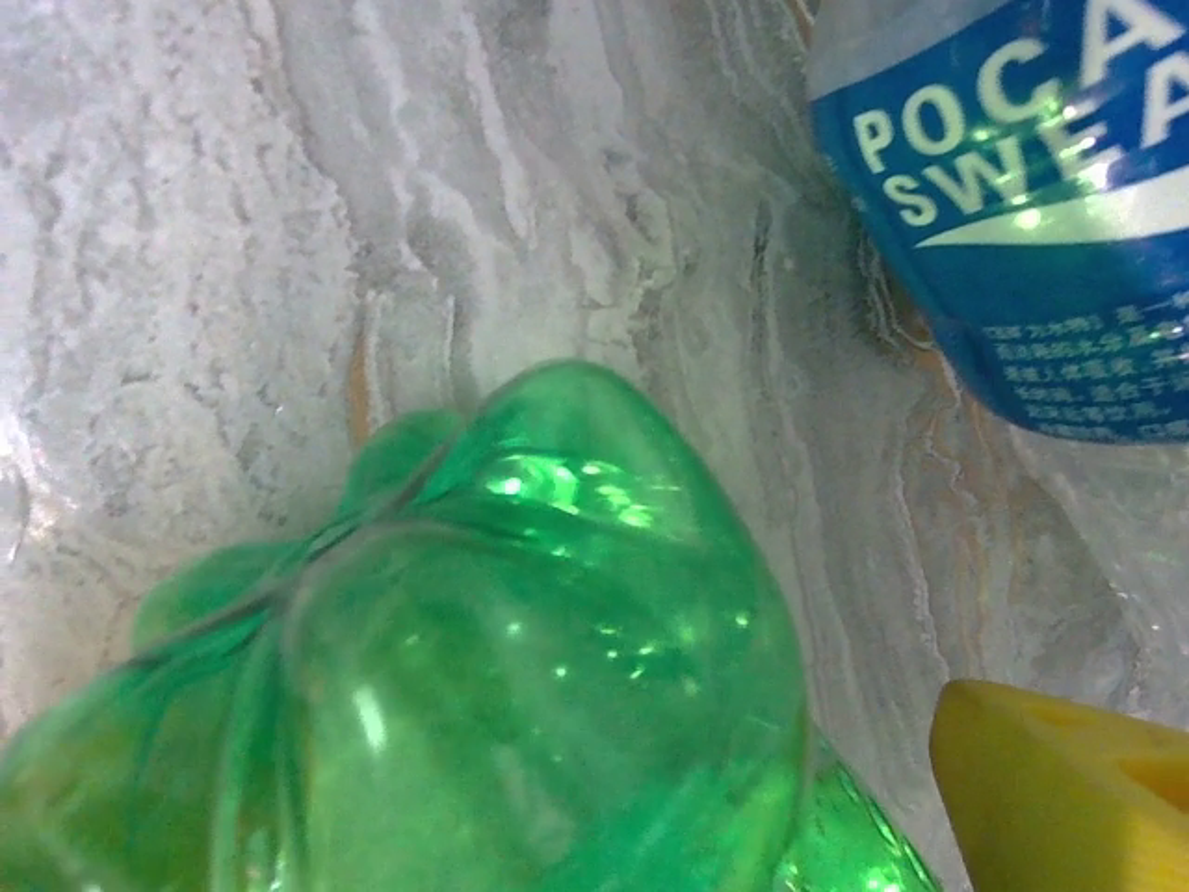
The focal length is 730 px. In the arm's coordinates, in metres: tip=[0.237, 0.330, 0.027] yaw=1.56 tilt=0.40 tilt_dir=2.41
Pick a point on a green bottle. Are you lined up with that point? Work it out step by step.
Green bottle: at (541, 690)
Going straight down, the gripper lands at: (605, 721)
Gap right in the picture: about -0.010 m
Gap up in the picture: about 0.011 m
Picture right, in the arm's axes = (cos(yaw), sin(yaw)) = (cos(1.56), sin(1.56)) = (0.011, 1.000)
Picture up, in the arm's axes = (-sin(yaw), cos(yaw)) = (-1.000, 0.011)
Move = gap right * picture right + gap up * picture up = -0.010 * (0.011, 1.000) + 0.011 * (-1.000, 0.011) = (-0.011, -0.010) m
Target = tip + move = (0.237, 0.330) + (-0.011, -0.010) = (0.226, 0.320) m
Distance to move = sqrt((-0.011)^2 + (-0.010)^2) = 0.015 m
Lined up (within 0.02 m)? 0.015 < 0.02, so yes
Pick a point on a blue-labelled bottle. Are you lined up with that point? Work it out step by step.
Blue-labelled bottle: at (1041, 207)
Going straight down, the gripper lands at: (605, 721)
Gap right in the picture: about 0.034 m
Gap up in the picture: about 0.060 m
Picture right, in the arm's axes = (cos(yaw), sin(yaw)) = (cos(1.56), sin(1.56)) = (0.011, 1.000)
Picture up, in the arm's axes = (-sin(yaw), cos(yaw)) = (-1.000, 0.011)
Move = gap right * picture right + gap up * picture up = 0.034 * (0.011, 1.000) + 0.060 * (-1.000, 0.011) = (-0.060, 0.035) m
Target = tip + move = (0.237, 0.330) + (-0.060, 0.035) = (0.177, 0.365) m
Distance to move = sqrt((-0.060)^2 + 0.035^2) = 0.069 m
Lined up (within 0.02 m)? 0.069 >= 0.02, so no
